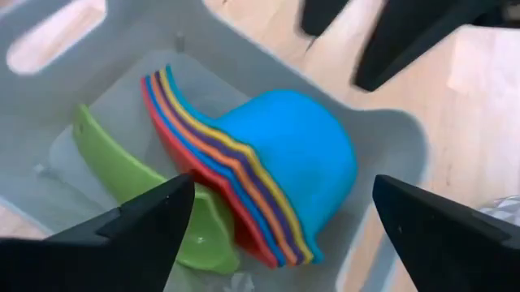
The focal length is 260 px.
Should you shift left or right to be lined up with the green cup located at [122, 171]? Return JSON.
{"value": "left"}
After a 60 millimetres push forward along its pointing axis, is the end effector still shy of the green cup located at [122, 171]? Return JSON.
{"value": false}
